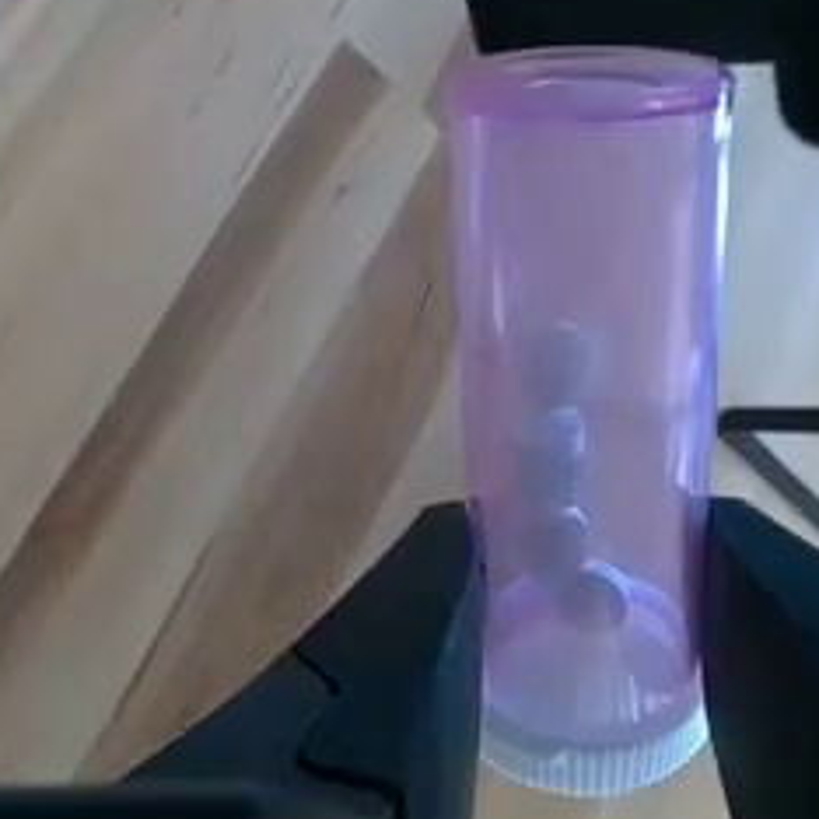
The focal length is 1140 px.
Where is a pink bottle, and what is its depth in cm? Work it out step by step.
Position in the image: (586, 124)
Opposite edges: (589, 50), (589, 796)
Apparent span = 796 - 50 = 746 px
True span ≈ 6.5 cm
Depth = focal length * true span / apparent span = 1140 * 6.5 / 746 = 9.9 cm
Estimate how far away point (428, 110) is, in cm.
36.5
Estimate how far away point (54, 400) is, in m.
0.289
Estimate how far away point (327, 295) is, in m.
0.339
